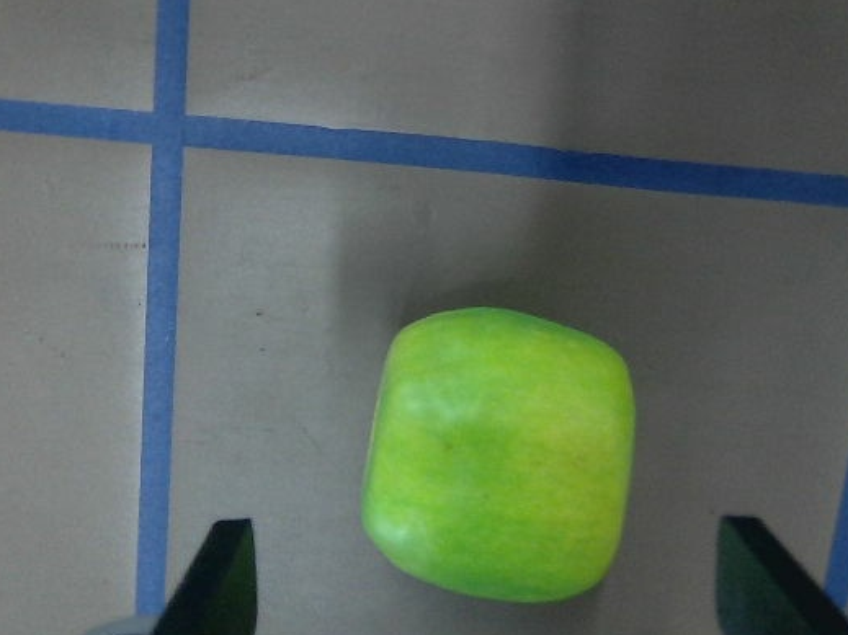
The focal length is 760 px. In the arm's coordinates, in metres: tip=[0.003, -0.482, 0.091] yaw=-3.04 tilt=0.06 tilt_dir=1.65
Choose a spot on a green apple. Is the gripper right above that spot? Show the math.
Green apple: at (497, 469)
Going straight down, the gripper lands at: (481, 472)
Error right in the image: about 0.004 m
Error up in the image: about 0.001 m
Image right, in the arm's axes = (cos(yaw), sin(yaw)) = (cos(-3.04), sin(-3.04)) = (-0.995, -0.101)
Image up, in the arm's axes = (-sin(yaw), cos(yaw)) = (0.101, -0.995)
Move = error right * image right + error up * image up = 0.004 * (-0.995, -0.101) + 0.001 * (0.101, -0.995) = (-0.004, -0.001) m
Target = tip + move = (0.003, -0.482) + (-0.004, -0.001) = (-0.001, -0.483) m
Length of the move = sqrt((-0.004)^2 + (-0.001)^2) = 0.004 m
Lined up (within 0.02 m)? 0.004 < 0.02, so yes
